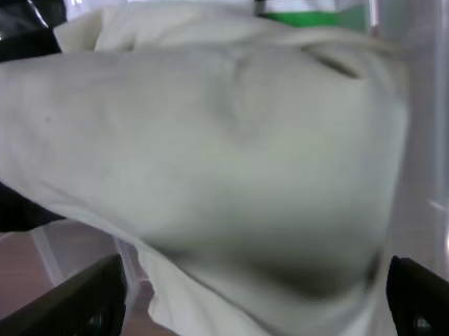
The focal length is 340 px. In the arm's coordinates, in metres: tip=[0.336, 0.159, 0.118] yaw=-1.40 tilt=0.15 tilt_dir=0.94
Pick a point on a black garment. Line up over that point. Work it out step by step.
Black garment: pixel (16, 214)
Where the gripper would land: (287, 138)
Gap right in the picture ~ -0.159 m
Gap up in the picture ~ -0.041 m
Picture right, in the arm's axes = (cos(yaw), sin(yaw)) = (cos(-1.40), sin(-1.40)) = (0.170, -0.985)
Picture up, in the arm's axes = (-sin(yaw), cos(yaw)) = (0.985, 0.170)
Move = gap right * picture right + gap up * picture up = -0.159 * (0.170, -0.985) + (-0.041) * (0.985, 0.170) = (-0.067, 0.150) m
New position = tip + move = (0.336, 0.159) + (-0.067, 0.150) = (0.269, 0.309) m
Distance to move = sqrt((-0.067)**2 + 0.150**2) = 0.164 m
Lined up before the move (within 0.02 m)? 0.164 >= 0.02, so no
